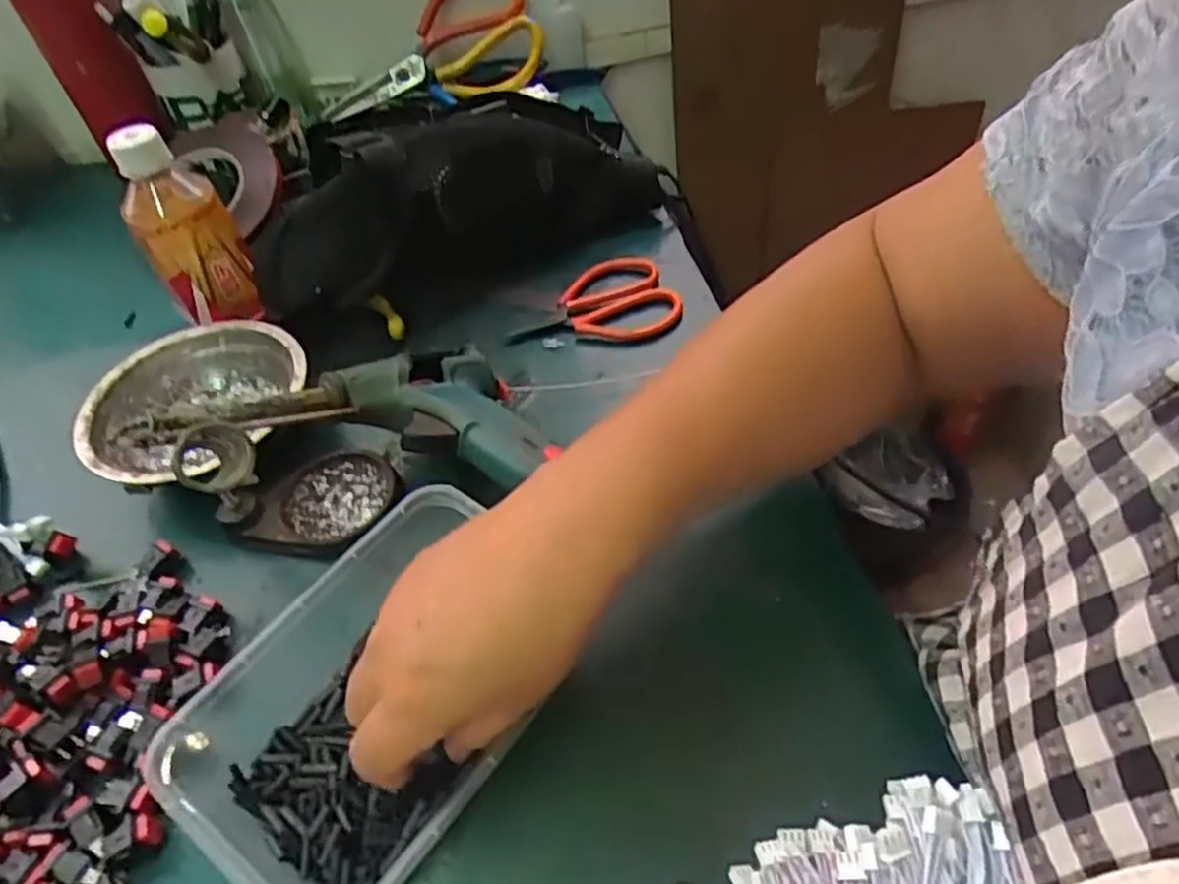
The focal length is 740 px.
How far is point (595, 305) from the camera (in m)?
0.491
